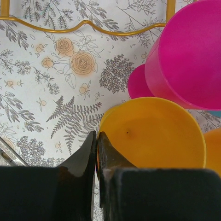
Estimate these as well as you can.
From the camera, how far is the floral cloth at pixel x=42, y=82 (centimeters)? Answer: Its depth is about 28.8 centimeters.
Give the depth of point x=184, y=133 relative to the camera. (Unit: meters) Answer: Looks like 0.157 meters.
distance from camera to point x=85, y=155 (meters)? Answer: Estimated at 0.093 meters.
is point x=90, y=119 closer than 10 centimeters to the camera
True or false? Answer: False.
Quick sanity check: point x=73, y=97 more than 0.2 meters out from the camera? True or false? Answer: True.
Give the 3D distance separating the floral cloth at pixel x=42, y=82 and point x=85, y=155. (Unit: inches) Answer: Around 9.0 inches, point to point.
